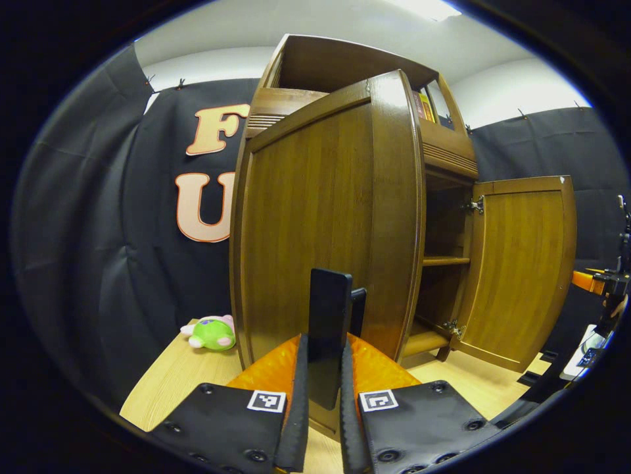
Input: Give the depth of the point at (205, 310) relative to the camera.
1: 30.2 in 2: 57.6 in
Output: 1
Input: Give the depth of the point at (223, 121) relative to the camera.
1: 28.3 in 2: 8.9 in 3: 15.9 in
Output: 1
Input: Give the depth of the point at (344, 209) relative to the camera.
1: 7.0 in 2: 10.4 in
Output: 1
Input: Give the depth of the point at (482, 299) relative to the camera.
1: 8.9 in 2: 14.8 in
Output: 2
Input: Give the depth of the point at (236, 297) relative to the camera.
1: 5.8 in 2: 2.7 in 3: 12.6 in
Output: 3
